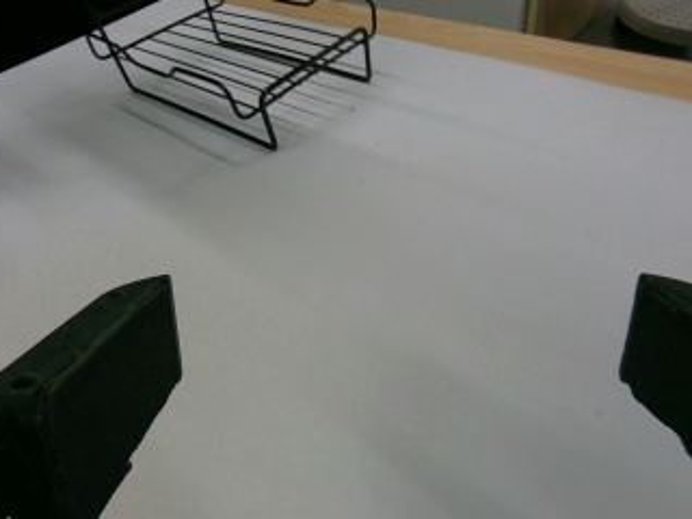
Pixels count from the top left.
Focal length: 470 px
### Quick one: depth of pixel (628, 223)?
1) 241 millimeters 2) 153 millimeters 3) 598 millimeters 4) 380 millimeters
1)

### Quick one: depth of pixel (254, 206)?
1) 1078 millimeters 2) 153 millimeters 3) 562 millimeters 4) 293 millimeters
4)

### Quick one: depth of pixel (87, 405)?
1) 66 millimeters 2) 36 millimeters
1)

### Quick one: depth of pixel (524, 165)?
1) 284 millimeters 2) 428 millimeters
1)

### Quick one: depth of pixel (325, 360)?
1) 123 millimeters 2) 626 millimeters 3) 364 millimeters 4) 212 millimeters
4)

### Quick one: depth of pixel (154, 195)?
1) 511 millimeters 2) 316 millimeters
2)

